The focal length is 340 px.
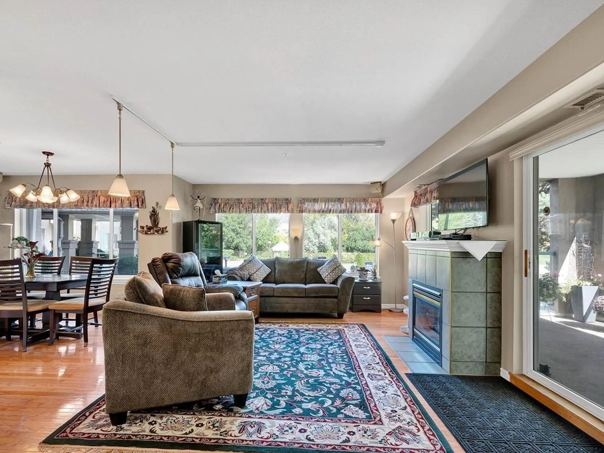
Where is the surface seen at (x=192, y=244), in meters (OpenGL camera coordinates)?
(-1.95, -0.33, -5.93)

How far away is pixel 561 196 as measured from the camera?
2684mm

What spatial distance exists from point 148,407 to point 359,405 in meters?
1.46

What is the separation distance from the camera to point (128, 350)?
6.73ft

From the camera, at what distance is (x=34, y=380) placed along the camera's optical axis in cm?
278

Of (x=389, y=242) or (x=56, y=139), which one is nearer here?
(x=56, y=139)

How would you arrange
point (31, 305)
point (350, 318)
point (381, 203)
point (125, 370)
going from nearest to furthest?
1. point (125, 370)
2. point (31, 305)
3. point (350, 318)
4. point (381, 203)

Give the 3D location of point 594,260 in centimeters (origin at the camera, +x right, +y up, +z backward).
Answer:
(198, -24, -236)

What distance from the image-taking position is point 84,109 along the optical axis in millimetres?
3041

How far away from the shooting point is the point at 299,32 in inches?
77.0

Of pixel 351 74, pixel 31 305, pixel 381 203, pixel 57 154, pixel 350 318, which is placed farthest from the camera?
pixel 381 203

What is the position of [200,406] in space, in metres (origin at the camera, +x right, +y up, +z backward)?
(-0.73, -1.30, -2.35)

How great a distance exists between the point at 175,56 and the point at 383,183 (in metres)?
5.02

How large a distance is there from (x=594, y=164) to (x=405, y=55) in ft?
4.86

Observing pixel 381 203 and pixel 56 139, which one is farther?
pixel 381 203

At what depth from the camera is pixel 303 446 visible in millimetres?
1912

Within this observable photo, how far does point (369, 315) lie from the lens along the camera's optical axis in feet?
19.1

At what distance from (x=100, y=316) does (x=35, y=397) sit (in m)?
3.26

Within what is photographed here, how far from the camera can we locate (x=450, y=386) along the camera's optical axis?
2899 mm

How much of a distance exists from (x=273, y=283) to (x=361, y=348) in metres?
2.59

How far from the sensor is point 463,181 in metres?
3.72

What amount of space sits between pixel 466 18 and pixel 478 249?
2.00 m

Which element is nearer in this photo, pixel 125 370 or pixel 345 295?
pixel 125 370
